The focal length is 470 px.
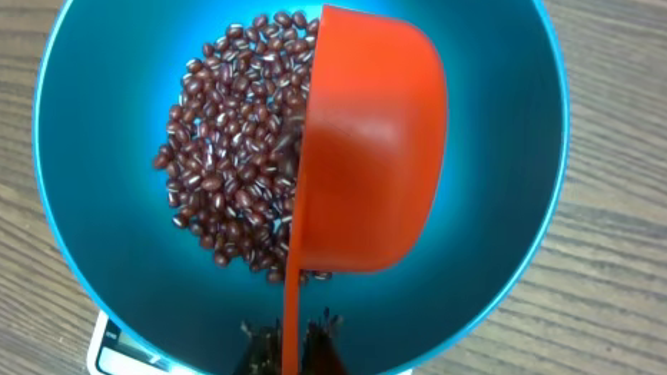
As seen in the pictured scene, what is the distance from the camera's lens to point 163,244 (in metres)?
0.185

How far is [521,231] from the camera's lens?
0.145m

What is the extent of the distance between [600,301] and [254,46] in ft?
0.681

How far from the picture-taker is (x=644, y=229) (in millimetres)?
239

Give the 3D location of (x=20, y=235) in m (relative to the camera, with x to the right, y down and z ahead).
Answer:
(-0.173, 0.027, 0.245)

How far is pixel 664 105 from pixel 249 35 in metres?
0.208

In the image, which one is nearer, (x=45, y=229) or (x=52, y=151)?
(x=52, y=151)

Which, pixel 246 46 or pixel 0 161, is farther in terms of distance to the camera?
pixel 0 161

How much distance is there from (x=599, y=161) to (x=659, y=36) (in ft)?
0.230

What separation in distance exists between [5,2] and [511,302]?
32.2 cm

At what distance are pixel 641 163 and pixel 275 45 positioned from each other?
0.623 feet

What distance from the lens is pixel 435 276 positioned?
17.1 centimetres

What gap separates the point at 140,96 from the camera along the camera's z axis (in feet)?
0.605

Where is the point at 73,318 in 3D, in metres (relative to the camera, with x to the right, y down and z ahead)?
(-0.141, 0.071, 0.243)

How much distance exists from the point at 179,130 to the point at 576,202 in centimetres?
19.5

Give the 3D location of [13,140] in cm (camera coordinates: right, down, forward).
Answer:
(-18.0, -2.6, 24.7)

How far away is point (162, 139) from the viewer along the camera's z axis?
7.66 inches

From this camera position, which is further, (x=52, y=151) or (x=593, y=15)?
(x=593, y=15)

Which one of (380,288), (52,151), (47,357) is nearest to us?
(52,151)

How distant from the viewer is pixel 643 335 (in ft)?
0.780

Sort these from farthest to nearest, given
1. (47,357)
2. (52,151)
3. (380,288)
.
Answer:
(47,357), (380,288), (52,151)

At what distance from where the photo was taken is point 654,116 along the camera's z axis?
24.1 cm

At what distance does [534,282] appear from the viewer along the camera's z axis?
239 mm
